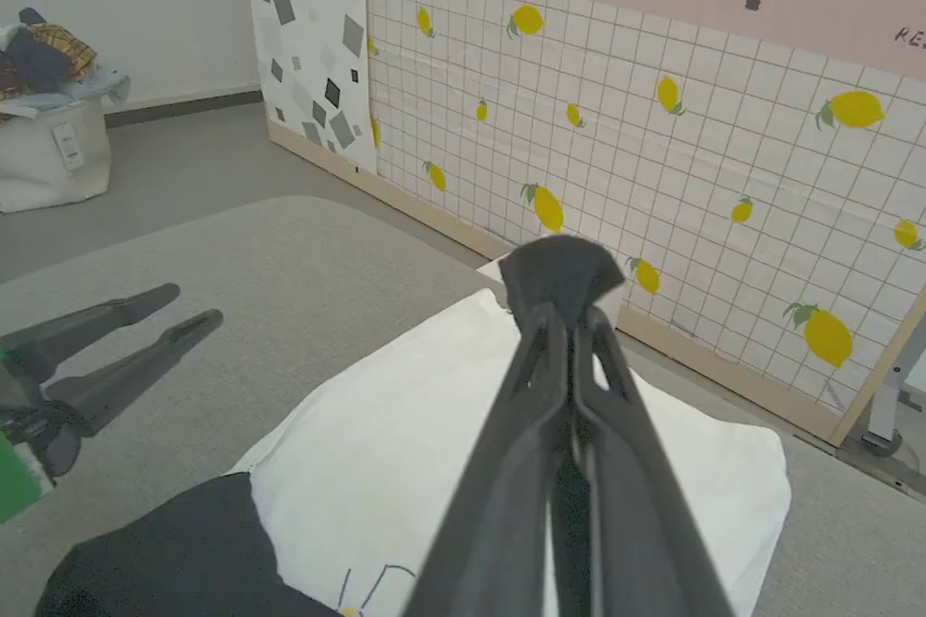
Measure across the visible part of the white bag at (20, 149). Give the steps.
Real size ≈ 21.8 cm
Edge pixels: (14, 117), (33, 208)
Size in the image = √((33 − 14)² + (208 − 117)²) = 93 px
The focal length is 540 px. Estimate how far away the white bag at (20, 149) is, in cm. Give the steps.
Depth = focal length × real size / size in the image = 540 × 21.8 / 93 = 126.6 cm
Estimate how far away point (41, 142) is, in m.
1.191
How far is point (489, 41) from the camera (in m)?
1.038
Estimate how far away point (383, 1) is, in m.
1.169
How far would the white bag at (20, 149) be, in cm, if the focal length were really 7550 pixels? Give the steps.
Depth = focal length × real size / size in the image = 7550 × 21.8 / 93 = 1769.8 cm
